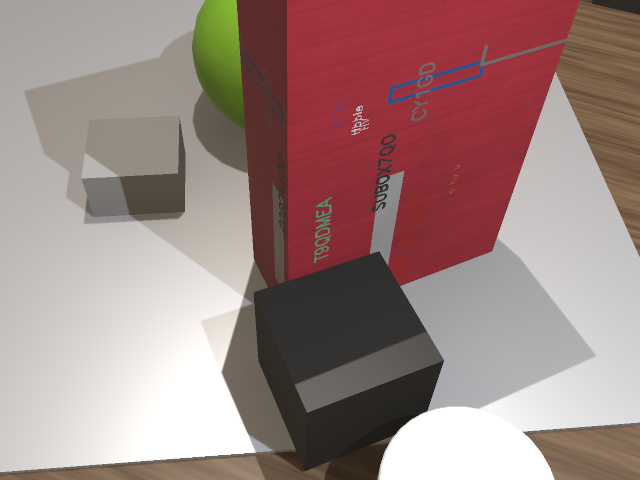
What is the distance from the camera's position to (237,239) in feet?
0.951

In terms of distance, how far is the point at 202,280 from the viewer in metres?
0.277

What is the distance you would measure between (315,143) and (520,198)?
0.461 ft

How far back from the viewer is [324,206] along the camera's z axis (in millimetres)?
220

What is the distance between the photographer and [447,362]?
258 mm

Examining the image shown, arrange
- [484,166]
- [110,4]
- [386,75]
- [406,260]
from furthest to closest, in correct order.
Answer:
[110,4], [406,260], [484,166], [386,75]

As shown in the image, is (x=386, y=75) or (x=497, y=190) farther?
(x=497, y=190)

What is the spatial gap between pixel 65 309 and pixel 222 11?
0.127m

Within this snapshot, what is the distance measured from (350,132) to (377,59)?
0.023 m

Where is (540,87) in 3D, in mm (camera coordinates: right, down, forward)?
(67, -46, 223)

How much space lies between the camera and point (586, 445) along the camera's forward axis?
243mm

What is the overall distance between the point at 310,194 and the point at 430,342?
5.6 cm

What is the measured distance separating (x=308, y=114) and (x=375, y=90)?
0.019m

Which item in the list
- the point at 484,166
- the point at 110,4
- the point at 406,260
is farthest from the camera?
the point at 110,4

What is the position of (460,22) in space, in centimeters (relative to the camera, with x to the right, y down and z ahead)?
(3.6, -5.5, 18.7)

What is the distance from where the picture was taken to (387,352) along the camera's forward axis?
211mm

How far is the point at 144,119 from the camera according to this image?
298 mm

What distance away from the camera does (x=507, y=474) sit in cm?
20.3

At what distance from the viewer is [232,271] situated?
0.280 m

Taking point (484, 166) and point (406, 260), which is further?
point (406, 260)

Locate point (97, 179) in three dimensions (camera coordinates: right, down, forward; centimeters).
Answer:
(-8.4, -2.3, 27.8)

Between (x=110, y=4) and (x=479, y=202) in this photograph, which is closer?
(x=479, y=202)

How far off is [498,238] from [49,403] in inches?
7.01
